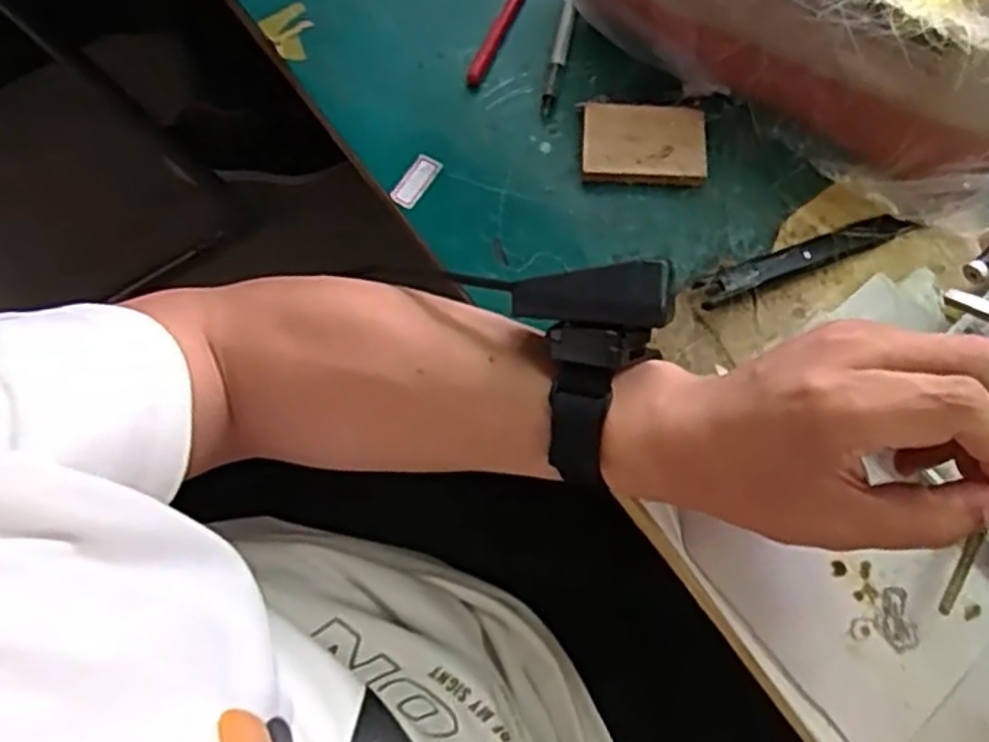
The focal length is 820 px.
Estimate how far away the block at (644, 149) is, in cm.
48.2
